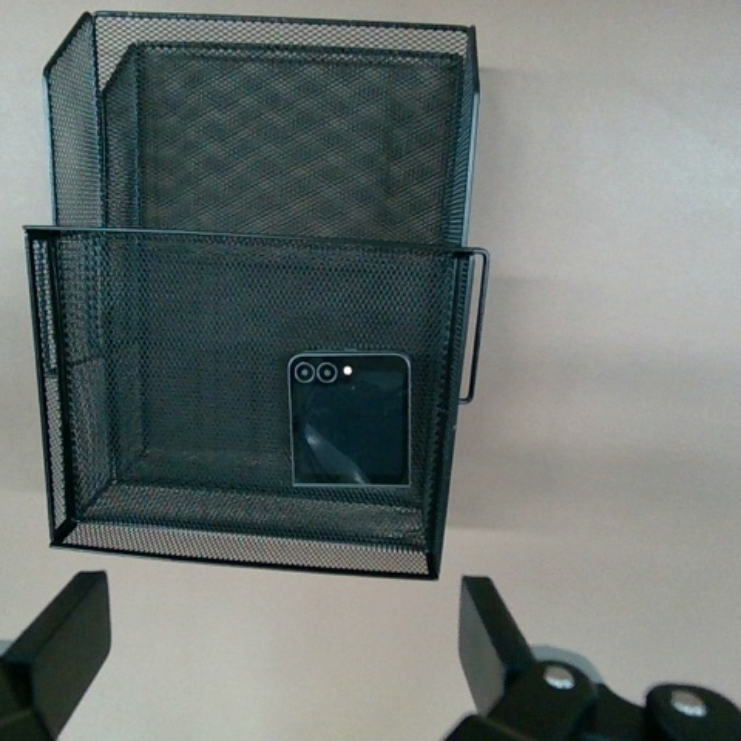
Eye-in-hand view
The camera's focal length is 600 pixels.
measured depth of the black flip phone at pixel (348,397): 350 mm.
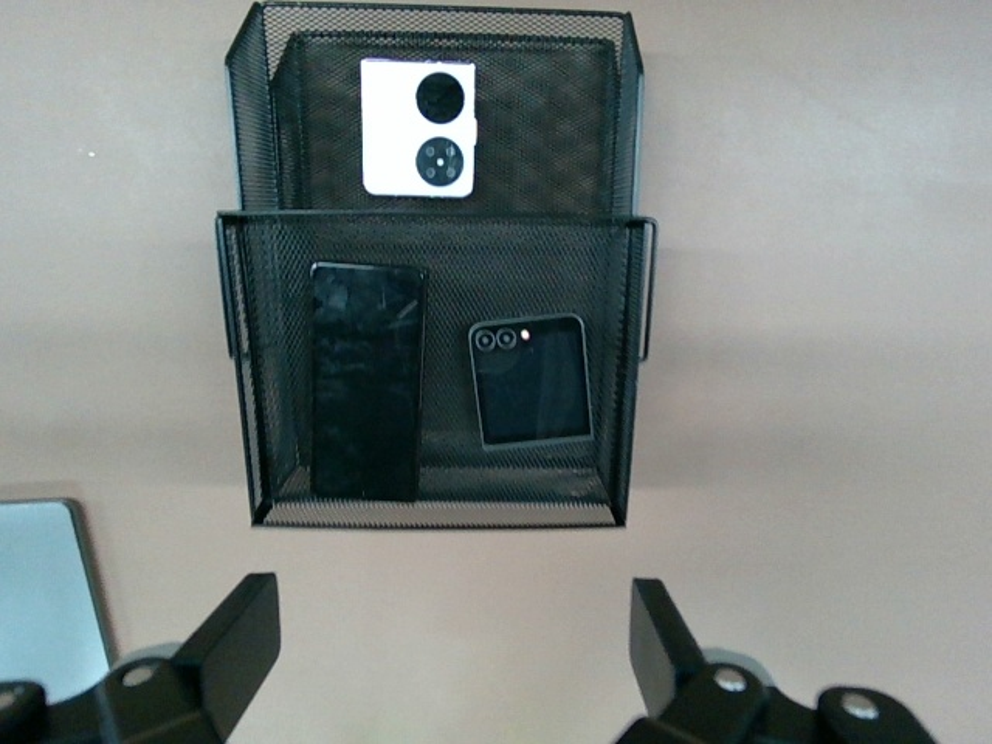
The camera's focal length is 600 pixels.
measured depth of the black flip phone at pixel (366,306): 367 mm.
